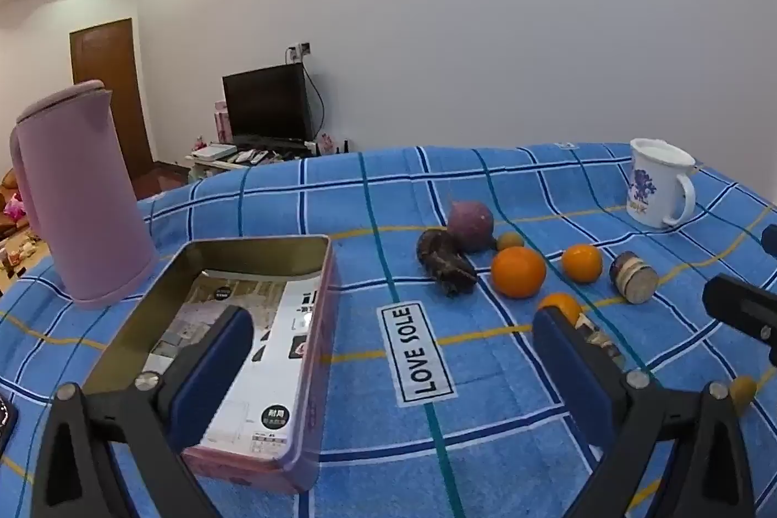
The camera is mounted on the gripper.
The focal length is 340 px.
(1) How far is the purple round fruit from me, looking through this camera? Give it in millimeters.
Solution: 311mm.
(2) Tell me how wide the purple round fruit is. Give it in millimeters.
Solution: 45mm.
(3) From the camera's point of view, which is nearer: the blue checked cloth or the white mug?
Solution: The blue checked cloth.
